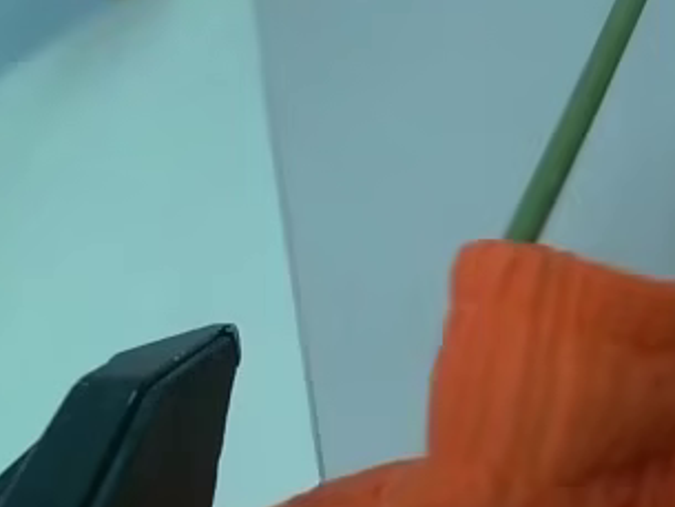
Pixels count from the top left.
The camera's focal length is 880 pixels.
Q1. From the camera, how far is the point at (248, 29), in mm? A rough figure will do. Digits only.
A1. 671

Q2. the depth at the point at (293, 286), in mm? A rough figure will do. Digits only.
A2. 499

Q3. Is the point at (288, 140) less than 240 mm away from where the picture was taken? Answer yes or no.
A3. No.

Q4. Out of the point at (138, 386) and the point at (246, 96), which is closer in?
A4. point at (138, 386)

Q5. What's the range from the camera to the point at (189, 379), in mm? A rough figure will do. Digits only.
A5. 87

